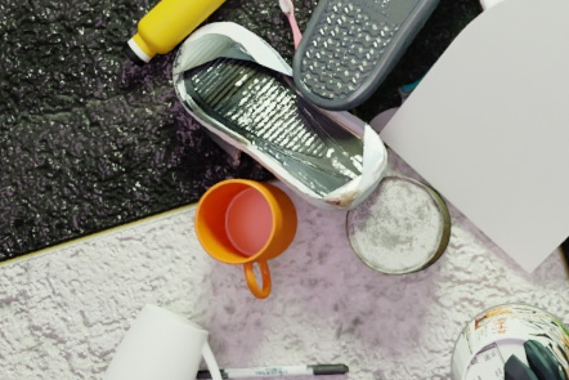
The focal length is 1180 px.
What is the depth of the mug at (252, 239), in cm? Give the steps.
Edge pixels: (289, 196), (249, 290)
Physical span: about 9.6 cm
Span in the image = sqrt((289 - 249)^2 + (290 - 196)^2) = 102 px
Distance = focal length * physical span / span in the image = 1180 * 9.6 / 102 = 111.1 cm
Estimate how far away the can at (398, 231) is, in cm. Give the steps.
Edge pixels: (345, 224), (451, 224)
Physical span: about 9.9 cm
Span in the image = 451 - 345 = 106 px
Distance = focal length * physical span / span in the image = 1180 * 9.9 / 106 = 110.2 cm
